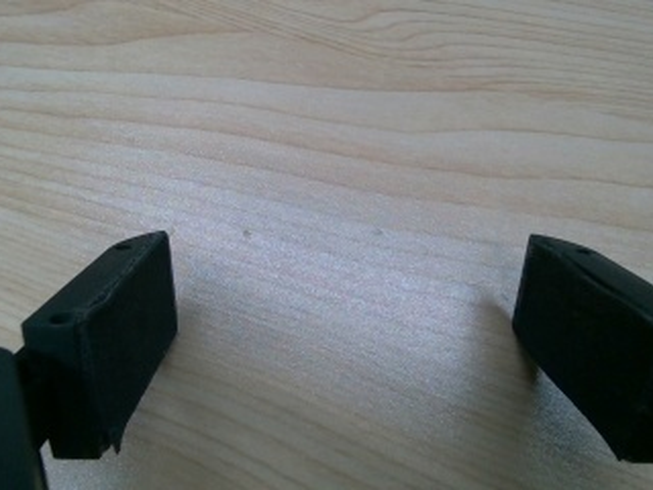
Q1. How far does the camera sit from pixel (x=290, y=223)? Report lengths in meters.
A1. 0.113 m

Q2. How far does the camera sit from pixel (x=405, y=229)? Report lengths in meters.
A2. 0.113 m

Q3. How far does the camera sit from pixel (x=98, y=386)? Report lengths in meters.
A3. 0.061 m

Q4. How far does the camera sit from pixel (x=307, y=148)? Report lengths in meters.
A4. 0.125 m

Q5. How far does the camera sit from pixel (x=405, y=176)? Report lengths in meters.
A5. 0.121 m

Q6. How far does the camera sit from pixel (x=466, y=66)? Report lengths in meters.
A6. 0.142 m

